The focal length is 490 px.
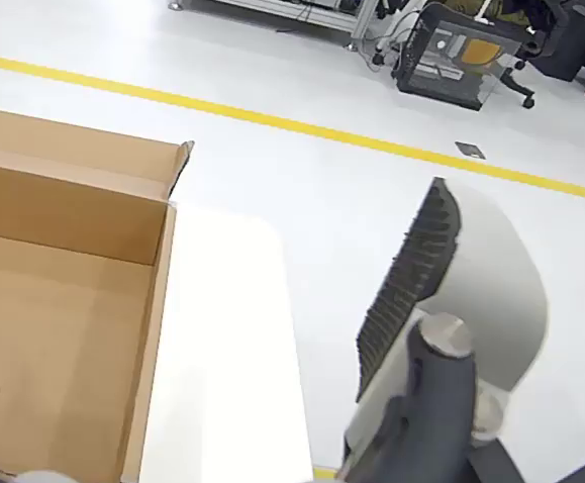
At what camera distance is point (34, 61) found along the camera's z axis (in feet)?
6.11

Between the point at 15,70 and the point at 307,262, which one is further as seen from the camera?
the point at 15,70

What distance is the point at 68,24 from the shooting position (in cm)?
217.6

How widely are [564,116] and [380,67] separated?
118.8 centimetres

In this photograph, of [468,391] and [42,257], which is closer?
[468,391]

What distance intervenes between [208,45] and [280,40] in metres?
0.51

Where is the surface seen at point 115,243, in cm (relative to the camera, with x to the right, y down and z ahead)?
(-14.9, 0.3, 38.5)

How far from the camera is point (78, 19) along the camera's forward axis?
88.76 inches

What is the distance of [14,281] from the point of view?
13.58 inches

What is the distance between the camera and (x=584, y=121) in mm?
3262

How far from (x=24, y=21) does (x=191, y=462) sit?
8.145ft

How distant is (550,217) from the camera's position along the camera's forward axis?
220.0 cm

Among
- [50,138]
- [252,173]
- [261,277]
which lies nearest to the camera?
[261,277]

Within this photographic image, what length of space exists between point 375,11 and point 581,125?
1423 millimetres

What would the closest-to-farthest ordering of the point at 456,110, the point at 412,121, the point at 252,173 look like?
the point at 252,173, the point at 412,121, the point at 456,110

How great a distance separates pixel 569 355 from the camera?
1665 millimetres

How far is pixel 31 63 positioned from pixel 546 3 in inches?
105.38

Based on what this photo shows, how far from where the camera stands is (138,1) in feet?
8.58

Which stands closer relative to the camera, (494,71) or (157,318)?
(157,318)

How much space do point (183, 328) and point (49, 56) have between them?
6.717 feet

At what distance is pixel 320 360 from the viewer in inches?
51.19

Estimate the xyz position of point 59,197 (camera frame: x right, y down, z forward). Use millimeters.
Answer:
(-186, -33, 356)

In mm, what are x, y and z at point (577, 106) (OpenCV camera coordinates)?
(1831, -884, 3459)
